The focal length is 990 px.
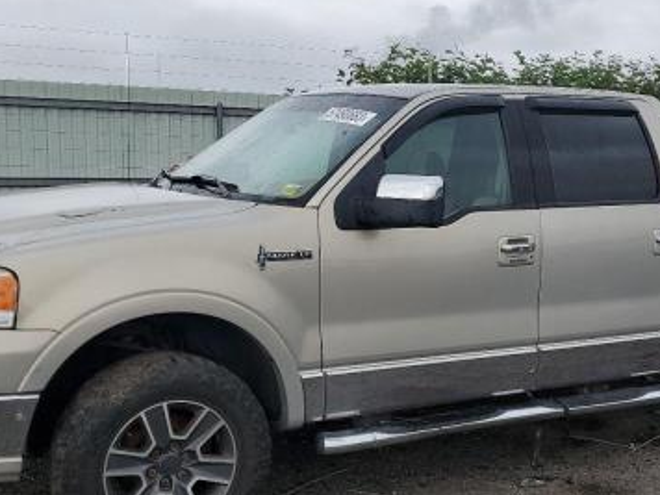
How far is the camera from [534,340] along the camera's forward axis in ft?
14.7

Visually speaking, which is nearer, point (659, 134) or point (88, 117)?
point (659, 134)

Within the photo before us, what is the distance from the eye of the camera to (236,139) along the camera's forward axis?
4.98 meters

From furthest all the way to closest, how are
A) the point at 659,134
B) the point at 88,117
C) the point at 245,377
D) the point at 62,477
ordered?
the point at 88,117 → the point at 659,134 → the point at 245,377 → the point at 62,477

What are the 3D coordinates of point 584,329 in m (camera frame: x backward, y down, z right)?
(-4.61, 0.39, 1.21)

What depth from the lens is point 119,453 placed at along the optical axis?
11.8ft

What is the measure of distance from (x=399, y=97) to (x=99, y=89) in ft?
28.9

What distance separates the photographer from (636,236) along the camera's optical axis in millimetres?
4715

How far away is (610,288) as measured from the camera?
4.66 metres

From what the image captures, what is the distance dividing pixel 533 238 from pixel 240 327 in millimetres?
1448

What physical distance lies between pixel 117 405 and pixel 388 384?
3.86ft

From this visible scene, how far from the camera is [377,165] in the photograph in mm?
4142

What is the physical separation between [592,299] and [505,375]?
1.92ft

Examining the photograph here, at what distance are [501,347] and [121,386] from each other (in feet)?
5.67

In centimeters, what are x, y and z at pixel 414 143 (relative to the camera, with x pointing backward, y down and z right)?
(-429, -45, 37)

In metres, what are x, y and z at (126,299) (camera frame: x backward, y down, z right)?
(-3.59, 0.19, -0.73)

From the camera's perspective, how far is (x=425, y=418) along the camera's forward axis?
14.0ft

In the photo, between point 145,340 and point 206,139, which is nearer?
point 145,340

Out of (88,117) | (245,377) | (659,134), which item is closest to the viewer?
(245,377)

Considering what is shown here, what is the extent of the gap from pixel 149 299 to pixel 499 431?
2555mm

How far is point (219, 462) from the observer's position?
3.76m

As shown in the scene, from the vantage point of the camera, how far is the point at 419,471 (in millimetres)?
4813
